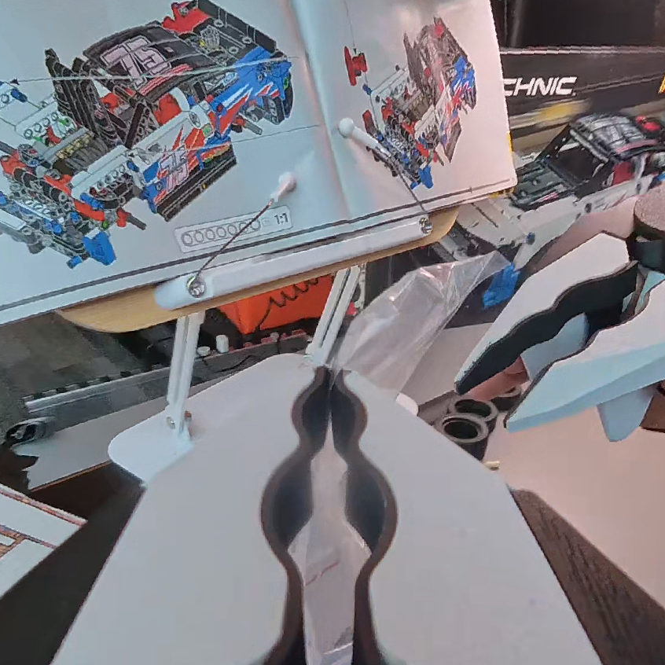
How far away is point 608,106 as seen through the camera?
658mm

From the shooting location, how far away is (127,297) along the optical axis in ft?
1.152

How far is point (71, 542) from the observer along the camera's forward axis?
8.2cm

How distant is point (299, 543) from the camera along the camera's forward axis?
0.633 ft

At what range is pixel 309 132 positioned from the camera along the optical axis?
0.405 metres

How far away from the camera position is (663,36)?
711 mm

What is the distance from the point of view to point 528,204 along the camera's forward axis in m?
0.670

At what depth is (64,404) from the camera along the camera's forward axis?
5.545 feet
